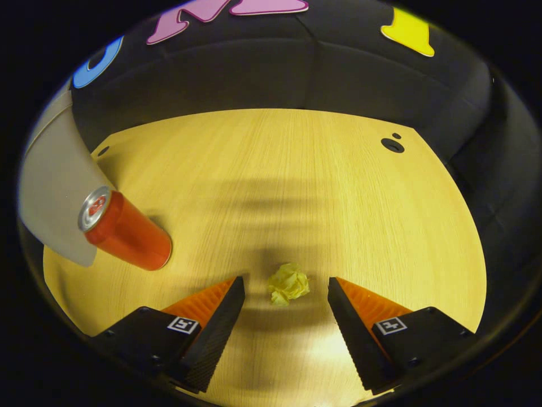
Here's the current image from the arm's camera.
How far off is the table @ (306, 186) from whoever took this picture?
about 0.227 meters
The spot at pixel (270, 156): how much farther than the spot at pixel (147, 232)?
about 0.130 meters
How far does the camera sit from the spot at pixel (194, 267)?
about 0.166 meters
